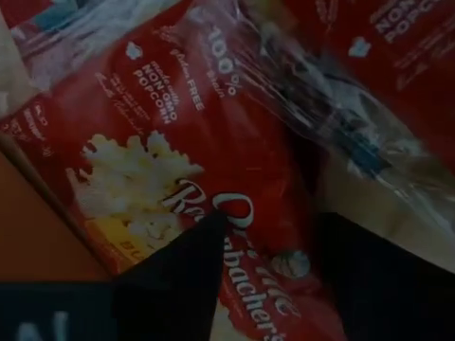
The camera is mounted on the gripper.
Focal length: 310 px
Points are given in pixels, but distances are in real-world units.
The segment joining the point at (179,214) and the point at (134,152) has a length of 1 inch.
Relative to the camera, the brand lettering at (240,272) sits at a depth of 4 inches.
Comparing the point at (134,152) and the point at (152,280), the smaller distance from the camera belongs to the point at (152,280).
When the point at (94,165) and the point at (337,162) are compared by distance to the camera, the closer is the point at (337,162).
The camera is separated from the point at (179,214) by 4 inches.
The camera sees the point at (114,160) at a depth of 4 inches.
